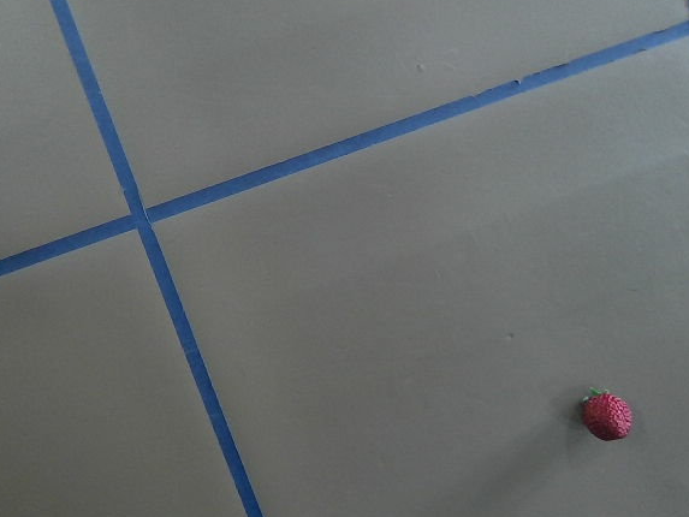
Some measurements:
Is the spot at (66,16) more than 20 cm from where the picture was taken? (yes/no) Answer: Yes
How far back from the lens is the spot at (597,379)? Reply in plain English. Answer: The spot at (597,379) appears at a camera distance of 39.0 cm.
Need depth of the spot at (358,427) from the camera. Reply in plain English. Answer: From the viewpoint of this photo, the spot at (358,427) is 38.0 cm away.
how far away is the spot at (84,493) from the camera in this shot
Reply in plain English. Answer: In this image, the depth of the spot at (84,493) is roughly 36.9 cm.
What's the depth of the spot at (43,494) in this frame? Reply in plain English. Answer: The spot at (43,494) sits 36.7 cm from the camera.
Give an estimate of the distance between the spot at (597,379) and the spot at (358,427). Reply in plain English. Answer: The segment joining the spot at (597,379) and the spot at (358,427) has a length of 16.8 cm.
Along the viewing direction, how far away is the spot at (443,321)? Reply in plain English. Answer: Judging by eye, the spot at (443,321) is 38.0 cm from the camera.
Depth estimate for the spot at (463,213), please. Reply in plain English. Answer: Looking through the camera, the spot at (463,213) is about 37.7 cm away.
